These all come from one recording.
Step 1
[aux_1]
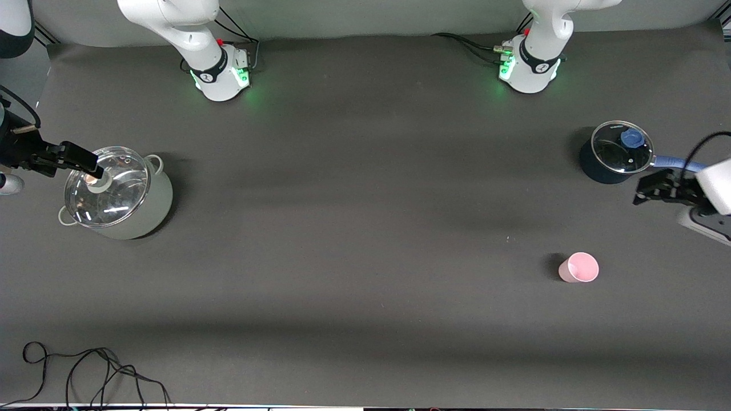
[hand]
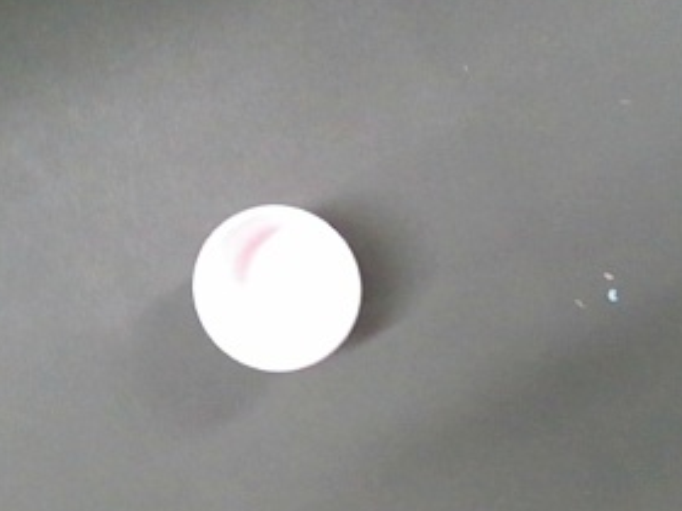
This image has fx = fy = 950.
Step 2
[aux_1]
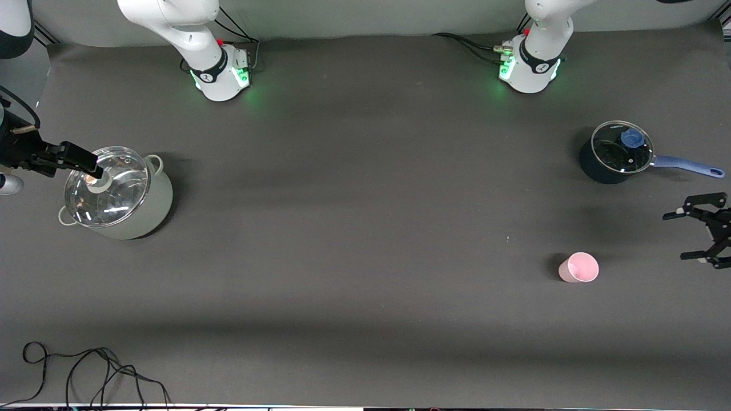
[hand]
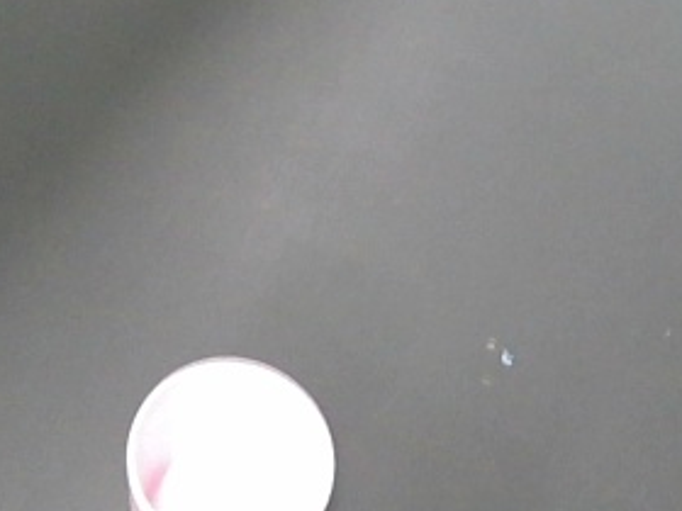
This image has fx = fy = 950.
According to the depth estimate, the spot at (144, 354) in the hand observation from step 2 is 438 millimetres from the camera.
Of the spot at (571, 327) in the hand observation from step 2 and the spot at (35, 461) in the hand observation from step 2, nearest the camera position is the spot at (35, 461) in the hand observation from step 2.
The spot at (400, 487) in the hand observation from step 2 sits 442 millimetres from the camera.
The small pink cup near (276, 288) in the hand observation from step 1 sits 521 millimetres from the camera.
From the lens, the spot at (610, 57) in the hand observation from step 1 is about 518 millimetres away.
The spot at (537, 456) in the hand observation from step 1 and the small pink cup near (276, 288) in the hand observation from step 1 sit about 178 millimetres from each other.
